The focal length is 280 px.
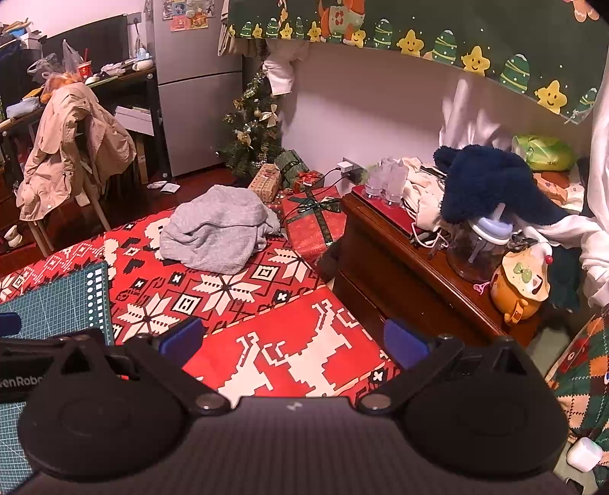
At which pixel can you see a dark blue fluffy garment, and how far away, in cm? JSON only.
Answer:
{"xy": [491, 183], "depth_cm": 36.7}

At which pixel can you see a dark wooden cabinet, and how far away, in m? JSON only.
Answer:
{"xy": [411, 263], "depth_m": 0.497}

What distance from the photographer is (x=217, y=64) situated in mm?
1268

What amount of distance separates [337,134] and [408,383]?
3.854 feet

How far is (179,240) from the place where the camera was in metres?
0.440

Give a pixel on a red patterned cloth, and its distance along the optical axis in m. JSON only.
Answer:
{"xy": [244, 304], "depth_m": 0.382}

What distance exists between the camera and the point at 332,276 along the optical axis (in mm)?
815

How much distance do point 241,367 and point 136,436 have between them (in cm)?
29.4

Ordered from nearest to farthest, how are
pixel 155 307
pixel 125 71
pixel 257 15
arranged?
pixel 155 307
pixel 257 15
pixel 125 71

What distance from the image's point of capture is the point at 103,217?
1.029 m

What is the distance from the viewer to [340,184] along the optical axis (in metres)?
1.184

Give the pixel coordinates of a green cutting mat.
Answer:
(49,304)

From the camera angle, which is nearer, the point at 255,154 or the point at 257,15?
the point at 257,15

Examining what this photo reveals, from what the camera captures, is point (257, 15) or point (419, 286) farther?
point (257, 15)

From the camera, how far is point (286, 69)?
3.558ft

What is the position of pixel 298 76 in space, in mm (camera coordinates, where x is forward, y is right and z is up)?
(1120, 12, 807)

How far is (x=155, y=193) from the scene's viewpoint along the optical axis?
1.499 m

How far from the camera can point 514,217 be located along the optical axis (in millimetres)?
370

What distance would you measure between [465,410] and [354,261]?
647mm

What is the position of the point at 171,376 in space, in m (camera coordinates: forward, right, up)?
(0.064, -0.033, -0.033)

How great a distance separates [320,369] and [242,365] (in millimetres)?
93

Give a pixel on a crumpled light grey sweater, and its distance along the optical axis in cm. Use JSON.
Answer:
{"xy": [216, 232], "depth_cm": 44.3}
